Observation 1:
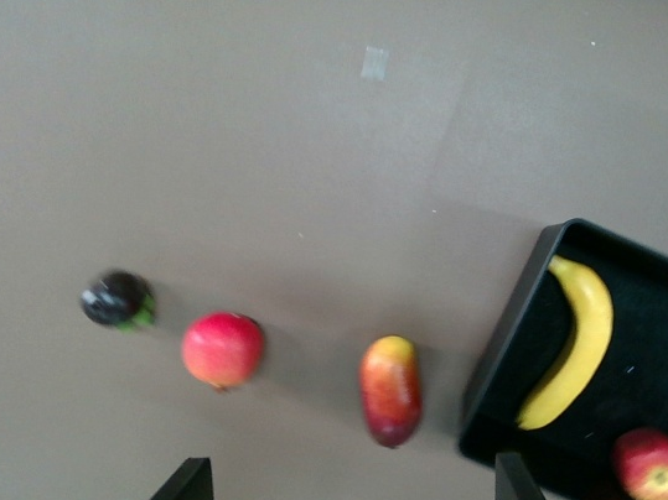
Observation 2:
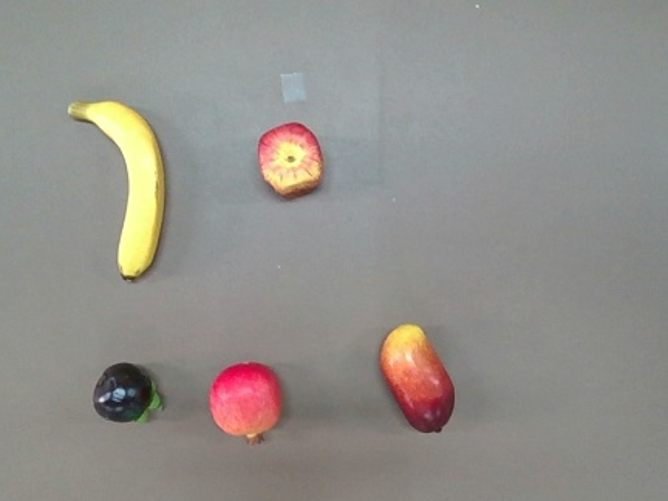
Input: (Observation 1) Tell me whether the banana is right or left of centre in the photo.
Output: right
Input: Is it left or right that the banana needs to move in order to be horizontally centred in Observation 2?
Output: right
